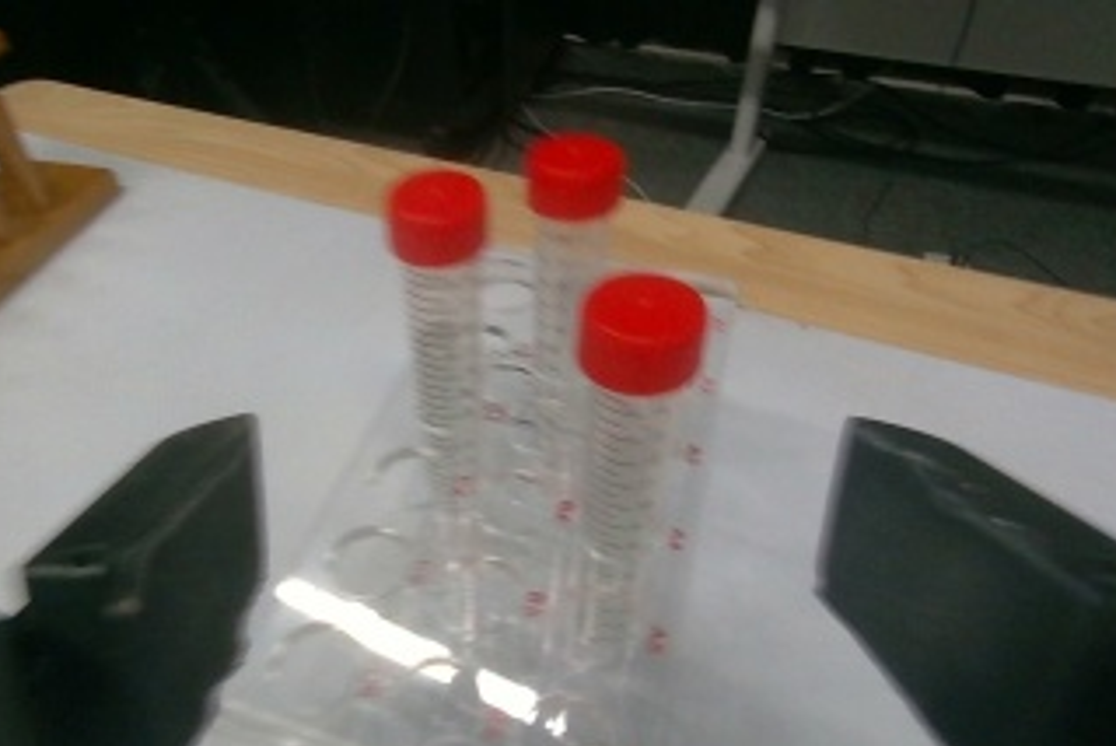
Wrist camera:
Can I get the width of the red screw cap at (575,162) (cm)?
1.9cm

